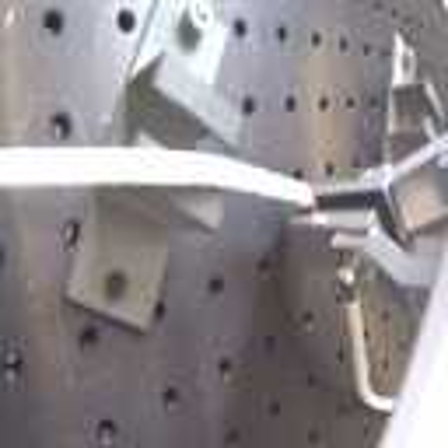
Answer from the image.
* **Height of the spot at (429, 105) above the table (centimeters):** 2.4
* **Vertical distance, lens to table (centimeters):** 10.8
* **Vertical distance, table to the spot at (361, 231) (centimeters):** 4.9
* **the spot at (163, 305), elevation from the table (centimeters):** 0.0
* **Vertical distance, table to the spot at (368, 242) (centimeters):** 5.3
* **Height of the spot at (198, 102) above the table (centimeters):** 2.8
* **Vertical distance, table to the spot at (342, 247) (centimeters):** 4.4
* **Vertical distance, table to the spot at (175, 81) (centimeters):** 2.8
